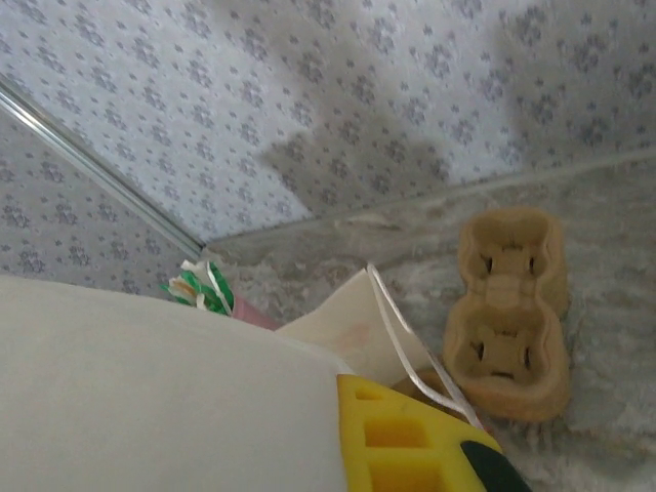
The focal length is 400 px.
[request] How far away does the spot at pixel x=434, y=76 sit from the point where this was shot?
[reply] Around 57.1 centimetres.
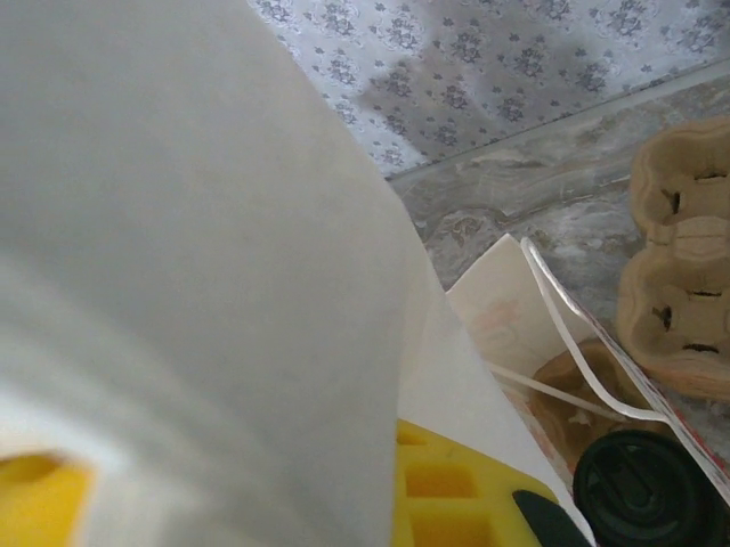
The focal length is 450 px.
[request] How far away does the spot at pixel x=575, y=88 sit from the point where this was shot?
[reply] Around 60.9 centimetres.
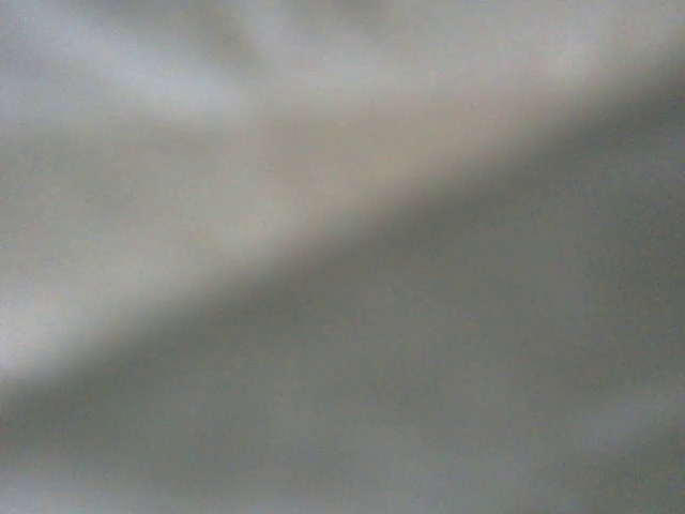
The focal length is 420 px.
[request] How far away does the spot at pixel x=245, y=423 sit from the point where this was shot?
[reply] Around 4.2 centimetres.
